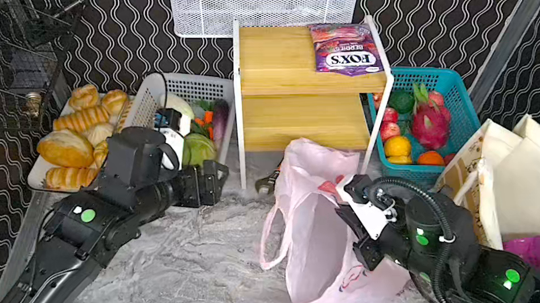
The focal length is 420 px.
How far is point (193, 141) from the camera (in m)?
1.028
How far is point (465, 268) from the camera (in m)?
0.502
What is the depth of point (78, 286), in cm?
46.3
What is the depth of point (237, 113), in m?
0.829
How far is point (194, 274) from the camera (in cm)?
91.1
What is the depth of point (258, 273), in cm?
91.4
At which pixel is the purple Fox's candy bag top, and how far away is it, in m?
(345, 49), 0.820 m
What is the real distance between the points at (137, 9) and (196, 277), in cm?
66.1
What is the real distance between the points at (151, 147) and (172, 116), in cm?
10.8
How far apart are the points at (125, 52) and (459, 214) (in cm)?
93.3
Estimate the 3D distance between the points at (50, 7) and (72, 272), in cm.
80.6
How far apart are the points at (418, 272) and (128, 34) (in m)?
0.890
